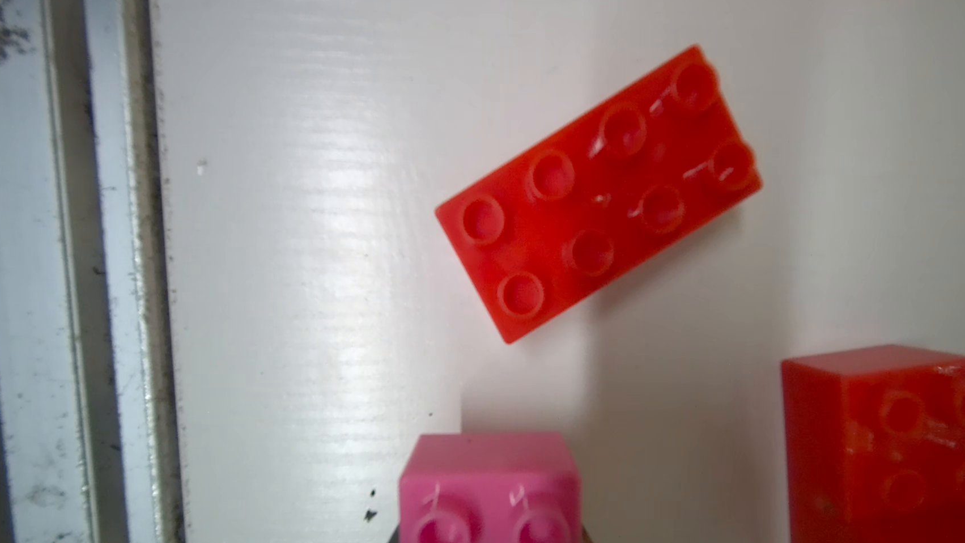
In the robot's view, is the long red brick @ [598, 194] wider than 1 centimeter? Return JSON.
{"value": true}
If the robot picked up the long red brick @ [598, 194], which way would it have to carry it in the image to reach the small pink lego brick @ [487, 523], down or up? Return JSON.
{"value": "down"}
